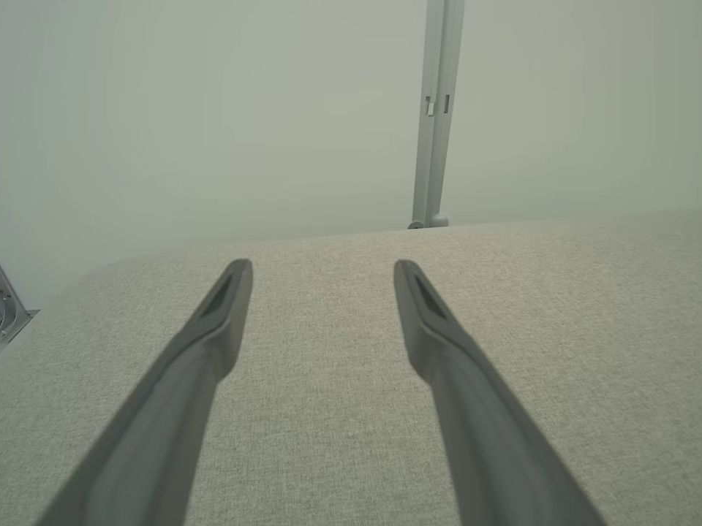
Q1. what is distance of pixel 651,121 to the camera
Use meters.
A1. Looks like 0.804 m.

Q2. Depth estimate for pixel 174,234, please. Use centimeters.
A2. Its depth is about 76.6 cm.

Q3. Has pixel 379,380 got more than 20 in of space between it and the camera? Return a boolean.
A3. False

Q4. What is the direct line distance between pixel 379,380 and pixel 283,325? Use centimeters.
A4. Somewhere around 10.3 cm.

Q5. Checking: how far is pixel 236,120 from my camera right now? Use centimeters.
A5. 66.6 cm.

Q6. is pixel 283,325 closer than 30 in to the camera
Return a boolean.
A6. True

